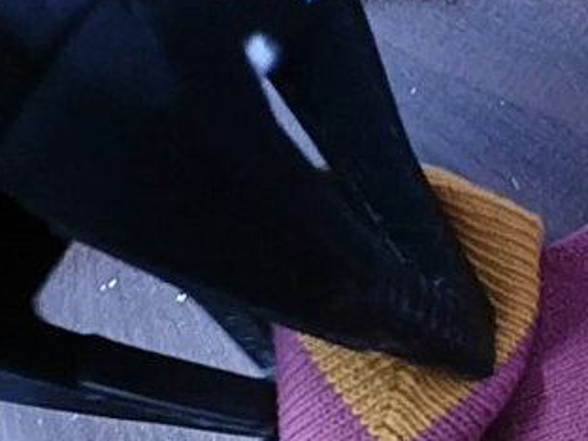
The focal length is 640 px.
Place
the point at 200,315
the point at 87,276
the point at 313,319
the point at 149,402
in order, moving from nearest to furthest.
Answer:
the point at 313,319
the point at 149,402
the point at 200,315
the point at 87,276

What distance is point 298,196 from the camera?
0.06m

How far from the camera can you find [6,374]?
0.271 ft

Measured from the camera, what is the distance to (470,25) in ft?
0.47

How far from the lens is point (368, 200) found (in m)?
0.10

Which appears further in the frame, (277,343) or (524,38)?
(524,38)

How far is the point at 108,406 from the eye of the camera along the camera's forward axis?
0.302 ft

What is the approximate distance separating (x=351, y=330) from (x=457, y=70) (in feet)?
0.29

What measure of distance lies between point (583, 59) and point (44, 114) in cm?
10.8

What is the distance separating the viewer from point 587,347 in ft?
0.28

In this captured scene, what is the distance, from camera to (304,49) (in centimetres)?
9.4

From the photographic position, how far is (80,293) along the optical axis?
0.820 feet

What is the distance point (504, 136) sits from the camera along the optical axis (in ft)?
0.41

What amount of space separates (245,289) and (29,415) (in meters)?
0.23

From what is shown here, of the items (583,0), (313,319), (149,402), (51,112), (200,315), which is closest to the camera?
(51,112)

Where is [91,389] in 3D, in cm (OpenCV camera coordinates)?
(-3.0, 2.5, 8.9)

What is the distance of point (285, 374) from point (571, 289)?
0.05m

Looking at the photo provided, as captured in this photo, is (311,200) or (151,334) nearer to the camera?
(311,200)

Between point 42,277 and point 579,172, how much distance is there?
9.4 centimetres

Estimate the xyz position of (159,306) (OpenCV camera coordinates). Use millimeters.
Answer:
(-43, 27, 200)

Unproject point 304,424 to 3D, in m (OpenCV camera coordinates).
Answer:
(0.001, 0.031, 0.093)

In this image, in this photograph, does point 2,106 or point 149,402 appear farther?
point 149,402
